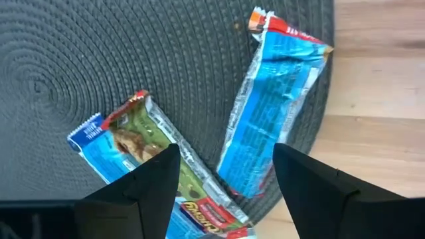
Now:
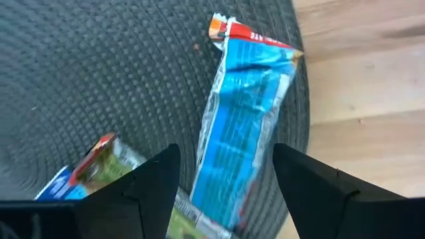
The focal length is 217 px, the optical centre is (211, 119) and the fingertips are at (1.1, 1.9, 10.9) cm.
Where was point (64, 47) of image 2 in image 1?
[118, 5]
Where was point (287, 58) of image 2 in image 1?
[318, 53]
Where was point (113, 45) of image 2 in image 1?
[162, 11]
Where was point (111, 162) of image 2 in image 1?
[141, 115]
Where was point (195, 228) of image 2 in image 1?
[202, 188]
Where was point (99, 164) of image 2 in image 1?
[130, 116]
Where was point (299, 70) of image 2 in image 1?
[326, 64]
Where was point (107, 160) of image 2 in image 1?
[138, 113]
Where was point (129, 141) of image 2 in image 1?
[158, 100]
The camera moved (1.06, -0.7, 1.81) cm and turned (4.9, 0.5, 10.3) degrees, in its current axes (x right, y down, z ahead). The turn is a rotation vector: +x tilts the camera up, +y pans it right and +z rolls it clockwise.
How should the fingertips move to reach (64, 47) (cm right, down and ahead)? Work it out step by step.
In image 1: (118, 5)
Lens distortion: small
Corrected for the turn = (118, 5) rotated by (-4.9, -0.5, -10.3) degrees = (103, 45)
Parallax in x = 103 - 64 = 39 px
Pixels from centre = 103 - 211 = -108 px
Depth = (focal length * move right - pixels from centre * move ahead) / parallax = (217 * 1.06 - (-108) * 1.81) / 39 = (230.02 - (-195.48)) / 39 = 425.5 / 39 = 10.9 cm
Right of the camera = (x - centre x) * depth / focal length = (64 - 211) * 10.9 / 217 = -7.4 cm
Down from the camera = (y - centre y) * depth / focal length = (47 - 119) * 10.9 / 217 = -3.6 cm
Offset = (right, down, depth) - fingertips = (-7.4, -3.6, 10.9) - (1.1, 1.9, 10.9) = (-8.5, -5.5, 0.0) cm
Is that point where the fingertips would close? no
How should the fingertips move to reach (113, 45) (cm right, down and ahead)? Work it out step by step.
In image 1: (162, 11)
Lens distortion: small
Corrected for the turn = (162, 11) rotated by (-4.9, -0.5, -10.3) degrees = (146, 43)
Parallax in x = 146 - 113 = 33 px
Pixels from centre = 146 - 211 = -65 px
Depth = (focal length * move right - pixels from centre * move ahead) / parallax = (217 * 1.06 - (-65) * 1.81) / 33 = (230.02 - (-117.65)) / 33 = 347.67 / 33 = 10.5 cm
Right of the camera = (x - centre x) * depth / focal length = (113 - 211) * 10.5 / 217 = -4.7 cm
Down from the camera = (y - centre y) * depth / focal length = (45 - 119) * 10.5 / 217 = -3.6 cm
Offset = (right, down, depth) - fingertips = (-4.7, -3.6, 10.5) - (1.1, 1.9, 10.9) = (-5.8, -5.5, -0.4) cm
Is that point where the fingertips would close? no
